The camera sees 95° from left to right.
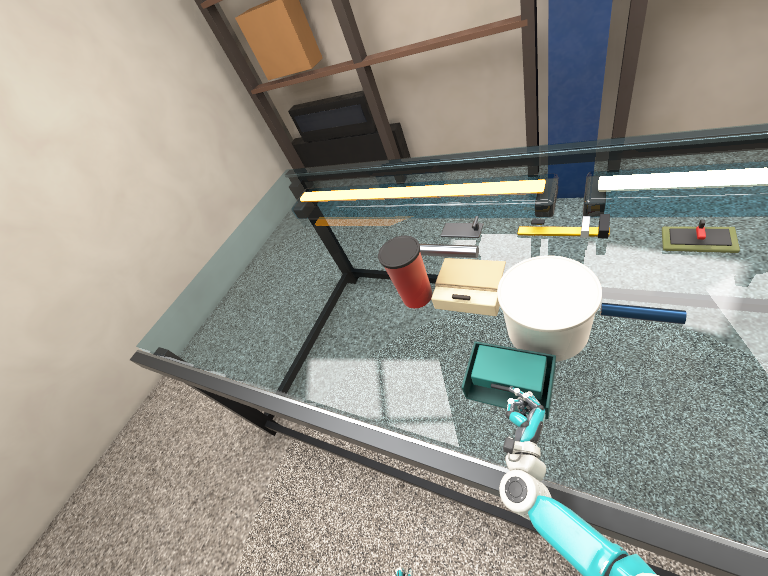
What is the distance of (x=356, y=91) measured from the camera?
2587 mm

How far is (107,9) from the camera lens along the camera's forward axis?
1.950 meters

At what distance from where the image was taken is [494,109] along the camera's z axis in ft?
7.631

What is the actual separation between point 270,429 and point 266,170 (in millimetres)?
2150

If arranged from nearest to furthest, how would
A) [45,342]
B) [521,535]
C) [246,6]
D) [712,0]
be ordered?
[521,535]
[712,0]
[45,342]
[246,6]

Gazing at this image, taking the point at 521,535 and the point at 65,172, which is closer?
the point at 521,535

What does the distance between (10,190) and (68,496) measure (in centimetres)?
166.8

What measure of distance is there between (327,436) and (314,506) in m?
0.294

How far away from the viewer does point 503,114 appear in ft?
7.643

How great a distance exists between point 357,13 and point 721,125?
86.03 inches

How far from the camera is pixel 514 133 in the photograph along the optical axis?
2.400 meters

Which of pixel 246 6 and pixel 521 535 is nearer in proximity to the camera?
pixel 521 535

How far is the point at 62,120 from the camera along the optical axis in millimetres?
1827

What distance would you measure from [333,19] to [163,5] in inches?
41.26

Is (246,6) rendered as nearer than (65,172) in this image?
No

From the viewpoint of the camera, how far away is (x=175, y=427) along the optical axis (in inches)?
81.56

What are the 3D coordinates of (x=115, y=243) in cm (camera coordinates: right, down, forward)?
(-158.1, -26.2, 208.3)

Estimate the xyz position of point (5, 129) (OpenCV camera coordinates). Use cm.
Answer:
(-176.9, -74.1, 165.3)

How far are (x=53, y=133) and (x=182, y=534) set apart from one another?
2.079m

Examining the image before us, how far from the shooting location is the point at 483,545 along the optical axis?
1.259 meters

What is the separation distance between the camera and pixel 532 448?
0.561 meters

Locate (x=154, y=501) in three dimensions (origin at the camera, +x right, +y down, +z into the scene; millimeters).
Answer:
(-1172, 1090, 1806)

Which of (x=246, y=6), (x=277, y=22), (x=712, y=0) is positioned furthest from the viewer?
(x=246, y=6)
